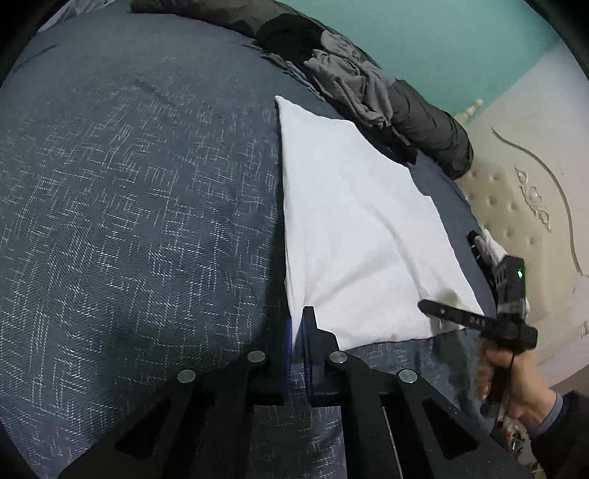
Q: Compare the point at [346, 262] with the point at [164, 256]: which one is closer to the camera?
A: point at [164, 256]
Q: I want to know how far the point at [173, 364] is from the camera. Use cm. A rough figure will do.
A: 9
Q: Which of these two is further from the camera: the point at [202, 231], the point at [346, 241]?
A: point at [346, 241]
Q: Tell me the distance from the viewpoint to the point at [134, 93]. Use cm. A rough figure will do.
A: 14
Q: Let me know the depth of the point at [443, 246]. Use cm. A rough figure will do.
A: 40
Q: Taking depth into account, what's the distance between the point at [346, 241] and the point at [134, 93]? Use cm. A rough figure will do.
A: 26
